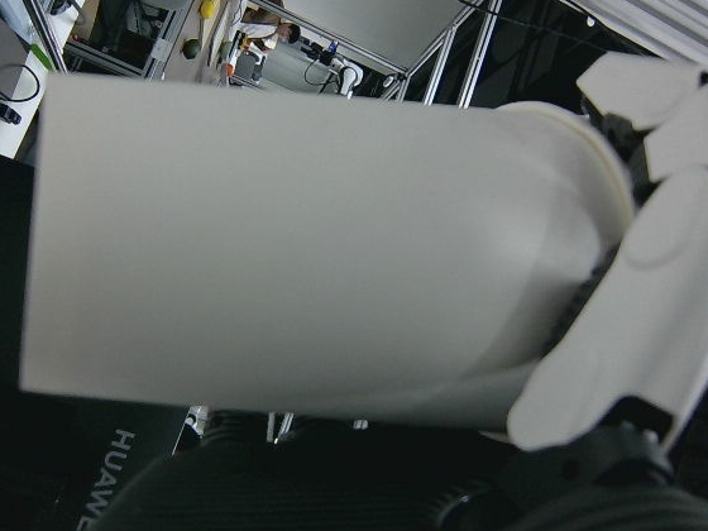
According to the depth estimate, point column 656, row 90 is ninety-seven millimetres from the camera.
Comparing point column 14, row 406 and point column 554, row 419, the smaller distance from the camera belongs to point column 554, row 419.
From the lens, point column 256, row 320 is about ninety-one millimetres away.
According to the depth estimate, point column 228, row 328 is ninety-one millimetres from the camera.
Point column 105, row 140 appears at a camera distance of eighty-nine millimetres.
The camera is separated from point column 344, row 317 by ninety-two millimetres.
